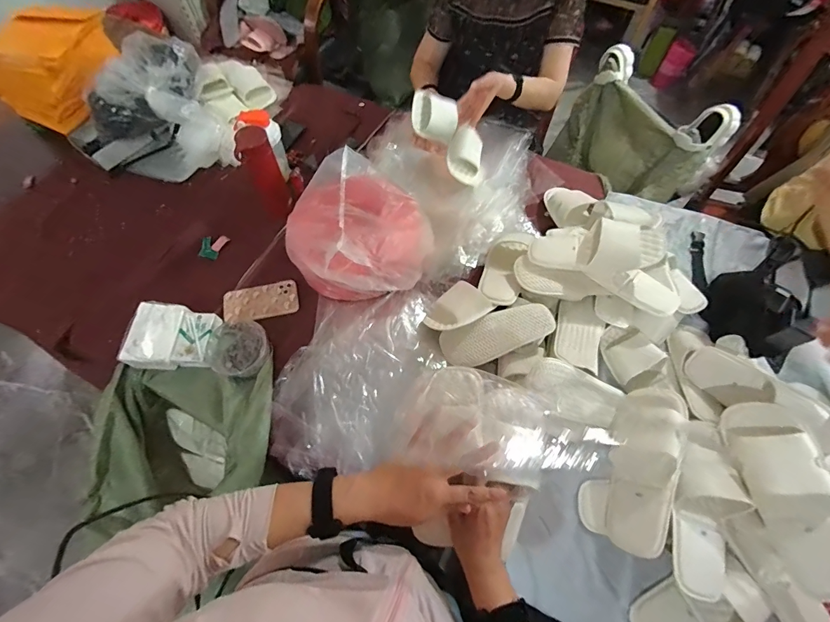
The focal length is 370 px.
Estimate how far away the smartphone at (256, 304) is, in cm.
85.2
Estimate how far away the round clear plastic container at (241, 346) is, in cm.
76.7
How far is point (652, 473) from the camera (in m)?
0.629
